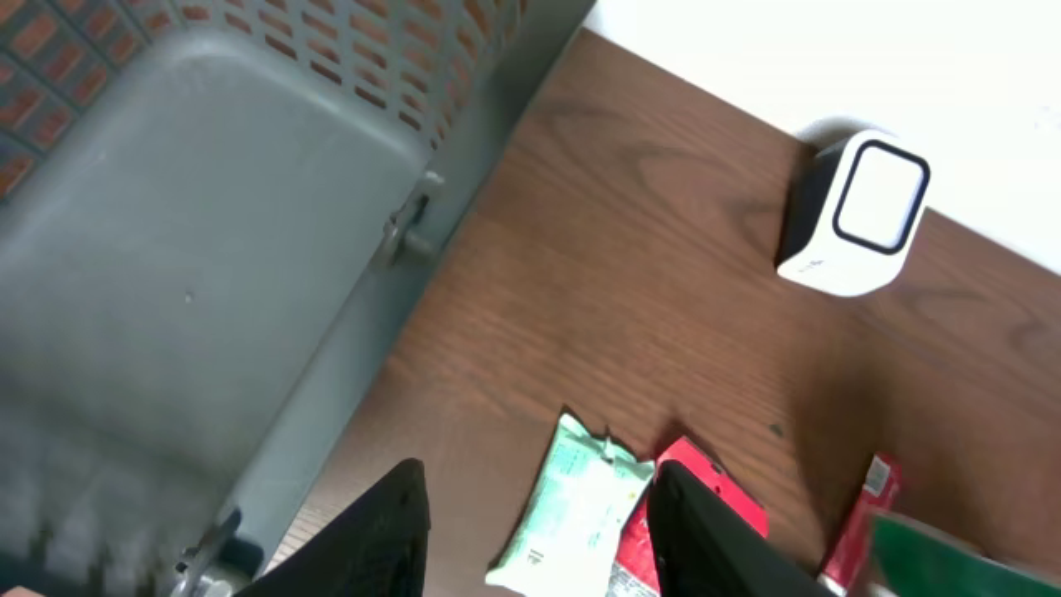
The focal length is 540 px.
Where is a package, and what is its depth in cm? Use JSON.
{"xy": [554, 564], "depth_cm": 38.0}
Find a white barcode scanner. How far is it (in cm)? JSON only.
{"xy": [856, 201], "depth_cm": 44.0}
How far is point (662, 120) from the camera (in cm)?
49.9
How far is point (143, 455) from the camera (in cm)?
34.0
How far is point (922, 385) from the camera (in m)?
0.510
